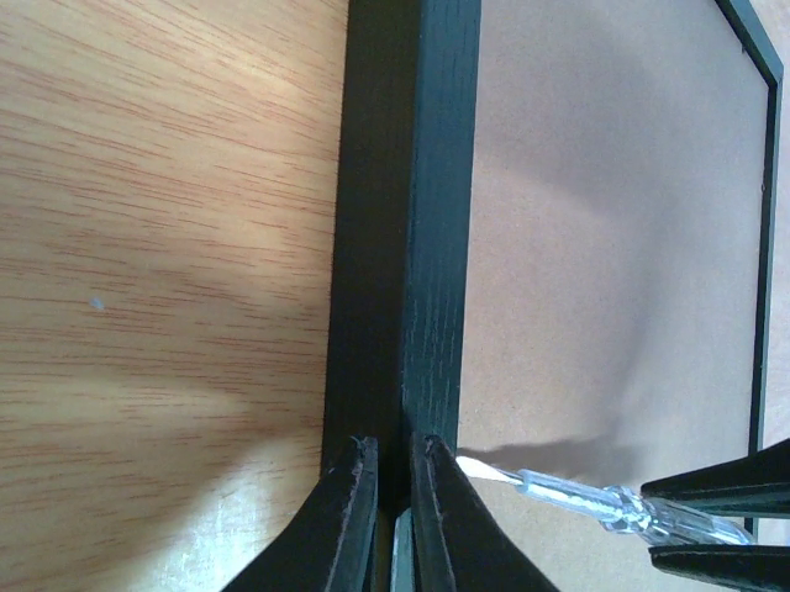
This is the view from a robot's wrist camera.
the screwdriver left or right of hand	right
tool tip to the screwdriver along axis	1.1 inches
